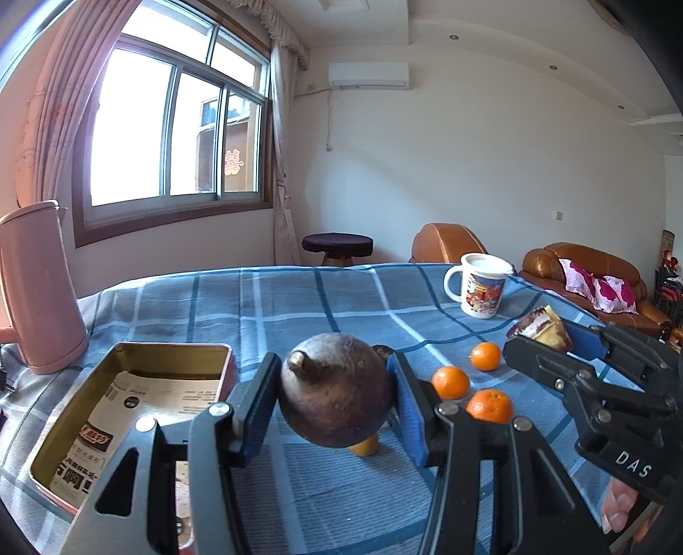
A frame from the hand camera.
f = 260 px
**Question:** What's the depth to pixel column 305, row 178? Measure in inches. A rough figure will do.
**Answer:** Around 96in.

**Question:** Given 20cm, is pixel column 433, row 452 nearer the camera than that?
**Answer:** yep

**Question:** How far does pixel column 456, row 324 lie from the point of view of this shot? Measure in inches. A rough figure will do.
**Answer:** Somewhere near 15in.

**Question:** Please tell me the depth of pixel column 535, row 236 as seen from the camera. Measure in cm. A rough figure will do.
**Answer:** Maybe 205cm.

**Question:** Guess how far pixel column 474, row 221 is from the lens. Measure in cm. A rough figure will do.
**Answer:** Maybe 219cm.

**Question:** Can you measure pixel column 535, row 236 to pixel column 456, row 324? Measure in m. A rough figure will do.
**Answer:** Looks like 2.58m.

